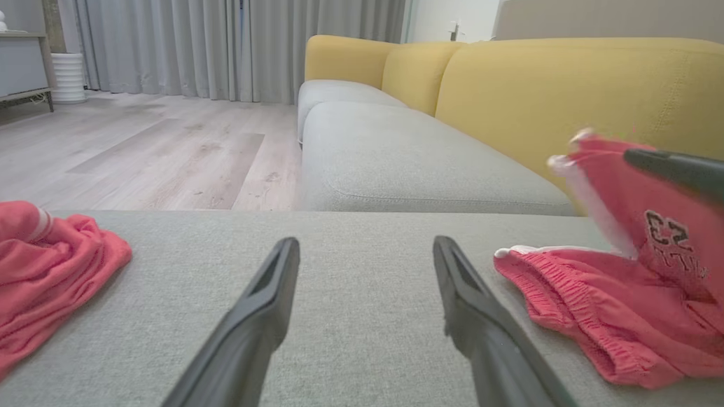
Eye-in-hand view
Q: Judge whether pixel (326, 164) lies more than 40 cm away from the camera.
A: yes
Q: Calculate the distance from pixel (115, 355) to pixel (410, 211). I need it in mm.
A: around 509 mm
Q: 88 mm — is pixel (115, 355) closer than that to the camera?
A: no
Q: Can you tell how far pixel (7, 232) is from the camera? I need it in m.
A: around 0.217 m
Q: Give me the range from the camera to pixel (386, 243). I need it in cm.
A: around 36.5 cm
